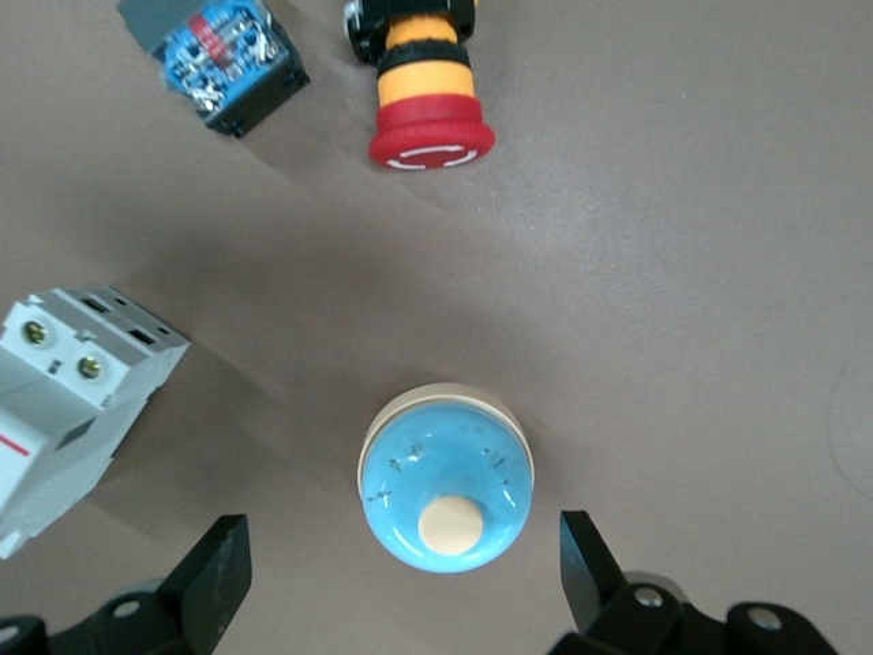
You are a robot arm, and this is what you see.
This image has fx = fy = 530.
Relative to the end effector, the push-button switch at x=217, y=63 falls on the left.
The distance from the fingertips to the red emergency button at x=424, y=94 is 5 in.
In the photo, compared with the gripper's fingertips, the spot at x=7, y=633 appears lower.
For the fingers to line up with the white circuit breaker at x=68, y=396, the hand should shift 4 in to the left.
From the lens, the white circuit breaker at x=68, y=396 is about 6 in away.
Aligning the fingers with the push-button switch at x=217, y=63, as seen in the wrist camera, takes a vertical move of 5 in up.
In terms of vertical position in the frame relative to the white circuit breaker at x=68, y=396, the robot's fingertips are further down.
